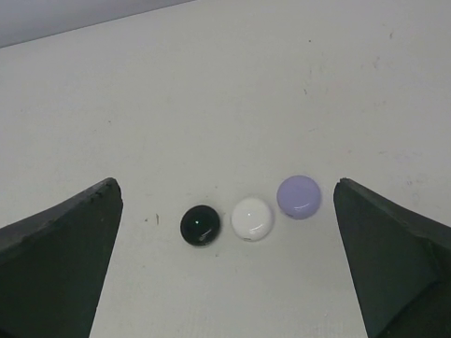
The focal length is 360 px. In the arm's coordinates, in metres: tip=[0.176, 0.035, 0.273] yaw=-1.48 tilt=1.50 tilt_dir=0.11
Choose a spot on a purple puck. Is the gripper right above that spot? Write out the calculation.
Purple puck: pixel (298, 195)
Going straight down, the gripper lands at: (309, 309)
Offset right in the image: about 0.003 m
Offset up in the image: about 0.114 m
Image right, in the arm's axes = (cos(yaw), sin(yaw)) = (cos(-1.48), sin(-1.48)) = (0.091, -0.996)
Image up, in the arm's axes = (-sin(yaw), cos(yaw)) = (0.996, 0.091)
Move = offset right * image right + offset up * image up = 0.003 * (0.091, -0.996) + 0.114 * (0.996, 0.091) = (0.114, 0.007) m
New position = tip + move = (0.176, 0.035) + (0.114, 0.007) = (0.290, 0.042) m
Distance to move = sqrt(0.114^2 + 0.007^2) = 0.114 m
Lined up (within 0.02 m)? 0.114 >= 0.02, so no
